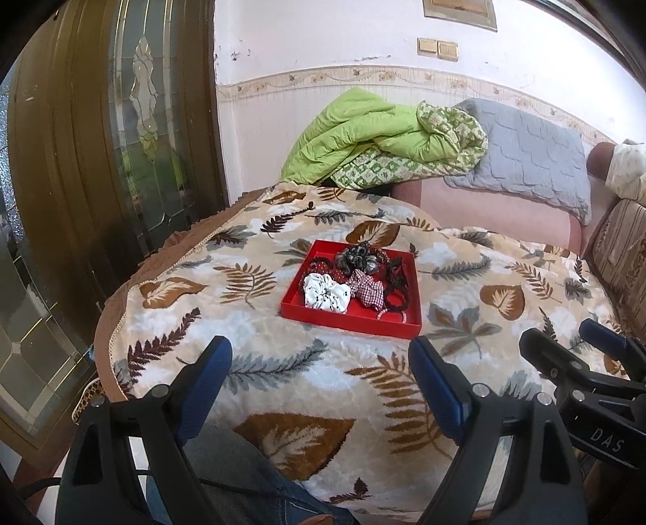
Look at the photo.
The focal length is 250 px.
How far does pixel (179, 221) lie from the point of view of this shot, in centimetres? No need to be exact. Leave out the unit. 100
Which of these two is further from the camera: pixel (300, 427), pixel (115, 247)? pixel (115, 247)
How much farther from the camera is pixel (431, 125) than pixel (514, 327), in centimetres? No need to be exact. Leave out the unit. 25
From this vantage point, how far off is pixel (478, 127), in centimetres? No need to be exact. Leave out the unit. 59
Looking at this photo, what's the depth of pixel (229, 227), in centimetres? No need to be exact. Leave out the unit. 72
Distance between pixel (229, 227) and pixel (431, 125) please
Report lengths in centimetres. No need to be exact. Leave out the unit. 72
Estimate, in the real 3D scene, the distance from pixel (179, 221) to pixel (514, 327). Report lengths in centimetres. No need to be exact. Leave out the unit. 126
